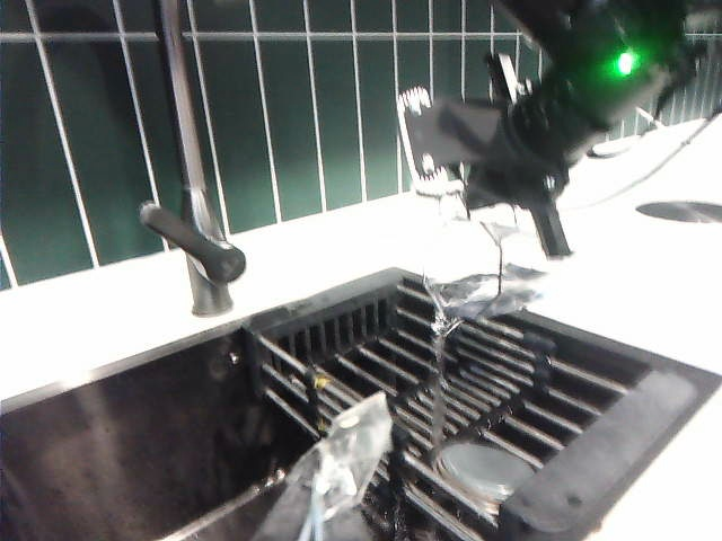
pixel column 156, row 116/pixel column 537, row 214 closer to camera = pixel column 537, row 214
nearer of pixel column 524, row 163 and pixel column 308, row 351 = pixel column 524, row 163
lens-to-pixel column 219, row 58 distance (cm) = 59.7
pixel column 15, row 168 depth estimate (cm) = 49.5
